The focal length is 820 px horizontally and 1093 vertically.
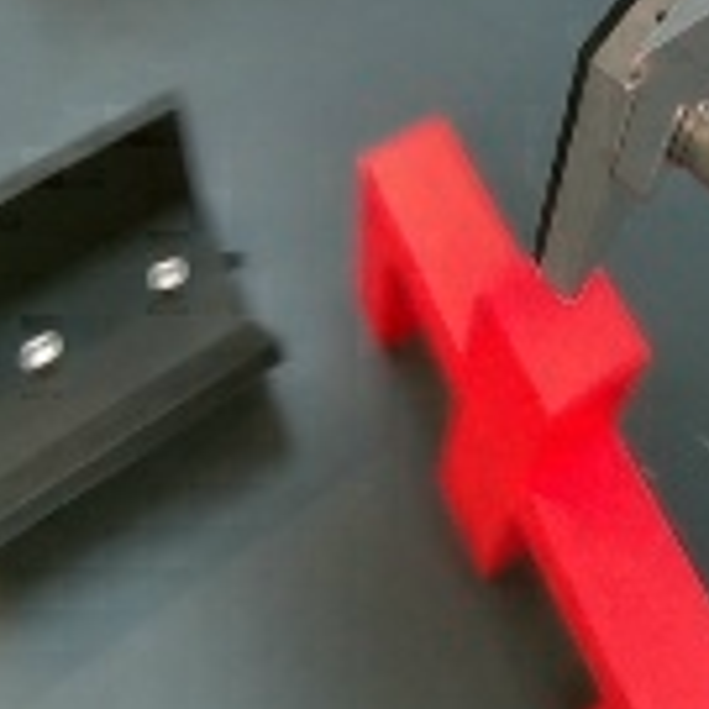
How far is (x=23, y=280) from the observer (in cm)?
30.5

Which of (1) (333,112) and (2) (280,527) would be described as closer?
(2) (280,527)

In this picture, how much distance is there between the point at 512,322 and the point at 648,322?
0.452 ft

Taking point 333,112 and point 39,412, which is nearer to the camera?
point 39,412

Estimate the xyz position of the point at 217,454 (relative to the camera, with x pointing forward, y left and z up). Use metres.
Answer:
(0.298, 0.049, -0.026)

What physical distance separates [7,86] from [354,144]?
6.12 inches

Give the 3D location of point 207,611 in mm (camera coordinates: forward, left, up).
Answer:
(279, 49, -63)

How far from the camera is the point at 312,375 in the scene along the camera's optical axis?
309 millimetres

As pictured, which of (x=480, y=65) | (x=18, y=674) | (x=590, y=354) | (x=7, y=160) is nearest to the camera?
(x=590, y=354)

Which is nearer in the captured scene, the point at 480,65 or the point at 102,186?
the point at 102,186

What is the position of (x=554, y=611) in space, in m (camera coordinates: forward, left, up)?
(0.282, -0.066, -0.064)

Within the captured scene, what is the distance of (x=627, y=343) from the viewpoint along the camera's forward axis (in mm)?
203

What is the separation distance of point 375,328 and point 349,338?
1.2 cm

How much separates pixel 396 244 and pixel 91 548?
13.1 cm

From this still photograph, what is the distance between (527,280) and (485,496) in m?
0.066

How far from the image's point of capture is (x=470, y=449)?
256 millimetres

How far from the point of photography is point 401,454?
0.985ft

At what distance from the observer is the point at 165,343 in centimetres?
30.5

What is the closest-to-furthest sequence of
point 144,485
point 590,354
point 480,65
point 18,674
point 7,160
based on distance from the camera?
point 590,354 → point 18,674 → point 144,485 → point 7,160 → point 480,65

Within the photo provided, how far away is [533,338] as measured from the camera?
20.3 cm

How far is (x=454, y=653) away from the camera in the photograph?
0.277m

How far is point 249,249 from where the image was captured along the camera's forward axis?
0.328 metres

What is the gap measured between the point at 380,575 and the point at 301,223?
0.364ft
